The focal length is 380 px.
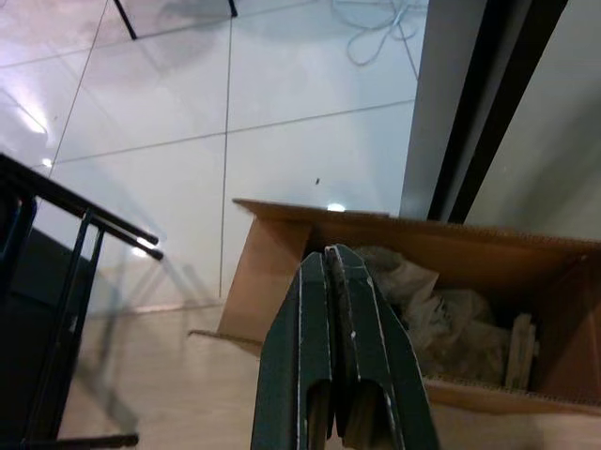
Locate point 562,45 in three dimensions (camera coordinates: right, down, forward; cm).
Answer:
(18.8, -13.1, 27.7)

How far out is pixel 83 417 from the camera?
2.511 ft

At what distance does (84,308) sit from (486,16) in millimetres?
760

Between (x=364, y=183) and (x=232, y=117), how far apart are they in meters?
0.442

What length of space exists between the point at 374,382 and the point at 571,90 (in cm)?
36.3

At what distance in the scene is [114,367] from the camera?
2.627ft

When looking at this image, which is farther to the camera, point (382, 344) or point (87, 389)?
point (87, 389)

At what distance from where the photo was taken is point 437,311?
57.8 cm

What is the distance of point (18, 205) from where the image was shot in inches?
24.35

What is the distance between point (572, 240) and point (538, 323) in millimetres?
219

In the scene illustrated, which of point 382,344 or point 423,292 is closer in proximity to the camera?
point 382,344

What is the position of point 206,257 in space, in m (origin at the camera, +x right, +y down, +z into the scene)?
(-0.226, 0.075, 0.888)

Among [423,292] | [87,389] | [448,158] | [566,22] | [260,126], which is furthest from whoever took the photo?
[260,126]

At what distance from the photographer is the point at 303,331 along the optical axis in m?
0.071

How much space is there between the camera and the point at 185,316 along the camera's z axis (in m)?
0.829

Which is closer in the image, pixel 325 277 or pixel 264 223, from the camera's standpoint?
pixel 325 277

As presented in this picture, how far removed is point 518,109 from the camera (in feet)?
1.106

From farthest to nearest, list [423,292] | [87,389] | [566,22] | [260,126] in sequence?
[260,126] > [87,389] > [423,292] > [566,22]

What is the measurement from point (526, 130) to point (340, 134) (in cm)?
66.4

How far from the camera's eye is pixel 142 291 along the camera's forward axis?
0.871 m

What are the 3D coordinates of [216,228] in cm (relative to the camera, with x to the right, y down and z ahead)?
(-21.0, 0.7, 92.3)

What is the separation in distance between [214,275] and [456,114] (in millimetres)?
633

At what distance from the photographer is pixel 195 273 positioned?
872 millimetres
